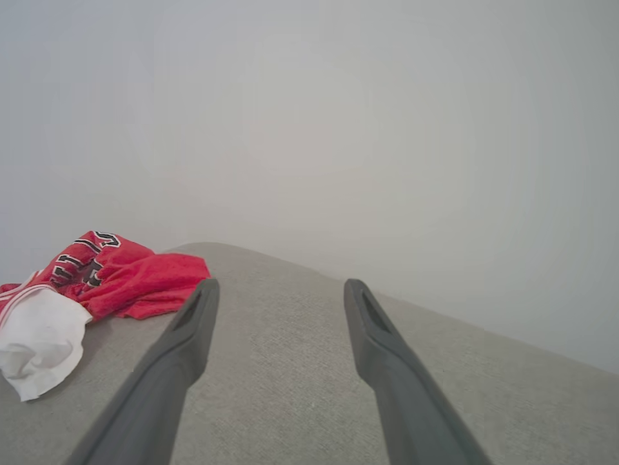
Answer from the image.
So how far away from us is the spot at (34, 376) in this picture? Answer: approx. 258 millimetres
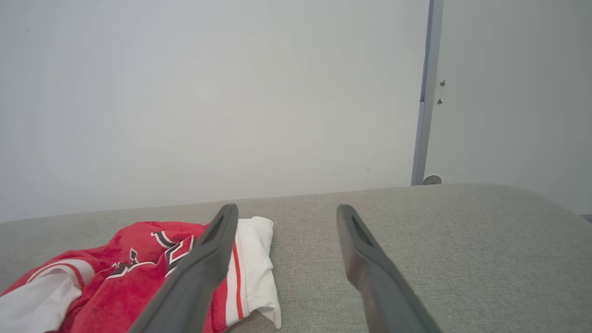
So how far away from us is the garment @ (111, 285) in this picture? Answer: approx. 196 millimetres
